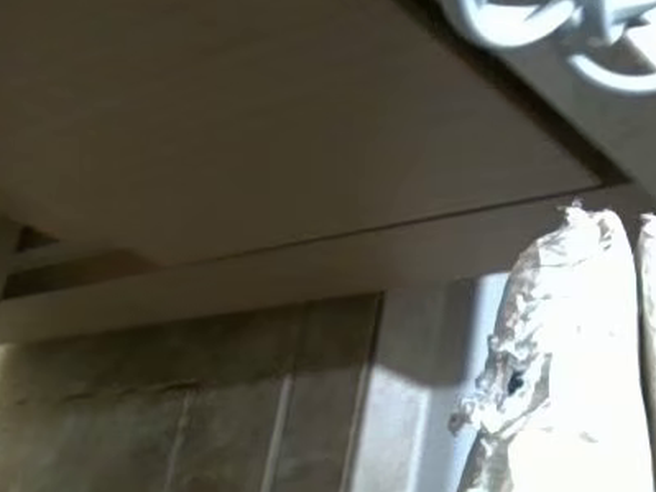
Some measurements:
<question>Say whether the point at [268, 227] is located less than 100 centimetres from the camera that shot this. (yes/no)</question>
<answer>yes</answer>
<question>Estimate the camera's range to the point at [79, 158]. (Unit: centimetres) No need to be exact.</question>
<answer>~49 centimetres</answer>
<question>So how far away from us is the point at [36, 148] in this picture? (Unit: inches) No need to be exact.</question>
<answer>~19 inches</answer>
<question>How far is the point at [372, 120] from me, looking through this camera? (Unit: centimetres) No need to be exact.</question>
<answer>~39 centimetres</answer>
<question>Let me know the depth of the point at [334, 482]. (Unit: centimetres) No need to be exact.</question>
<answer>~55 centimetres</answer>
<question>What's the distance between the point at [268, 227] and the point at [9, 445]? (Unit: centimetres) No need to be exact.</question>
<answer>~36 centimetres</answer>
